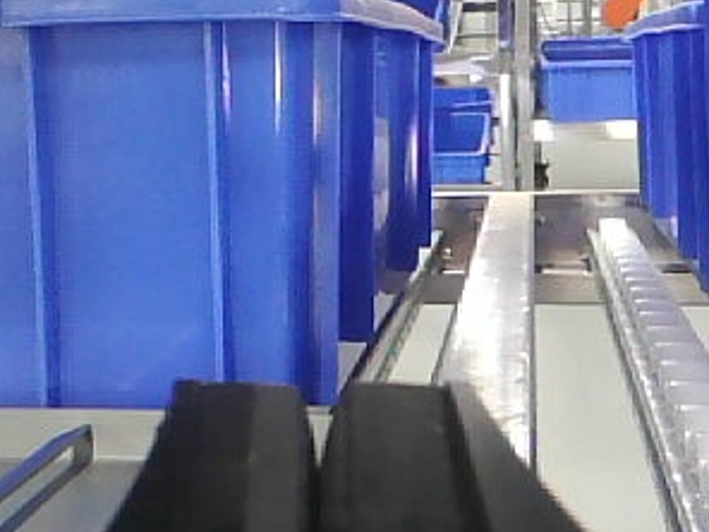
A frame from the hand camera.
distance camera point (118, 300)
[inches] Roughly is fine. 16in
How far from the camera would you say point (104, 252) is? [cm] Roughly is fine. 41cm
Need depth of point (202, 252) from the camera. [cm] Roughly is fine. 41cm
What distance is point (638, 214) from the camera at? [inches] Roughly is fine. 40in
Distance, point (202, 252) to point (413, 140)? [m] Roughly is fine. 0.34m
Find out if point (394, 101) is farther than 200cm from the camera no
